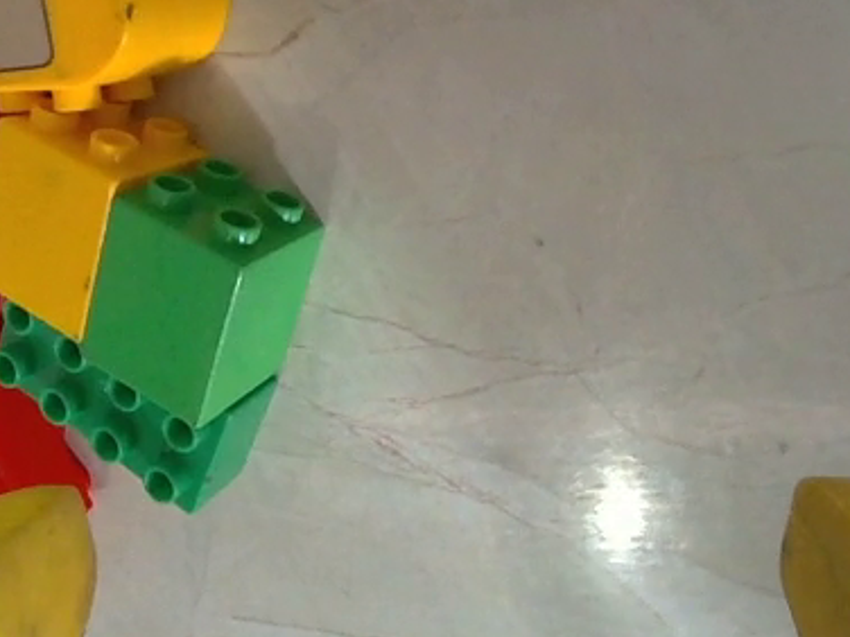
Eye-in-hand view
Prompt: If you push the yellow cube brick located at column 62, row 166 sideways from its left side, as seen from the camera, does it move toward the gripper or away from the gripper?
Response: Toward the gripper

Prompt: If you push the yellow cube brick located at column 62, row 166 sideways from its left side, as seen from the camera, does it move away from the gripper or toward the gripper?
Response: Toward the gripper

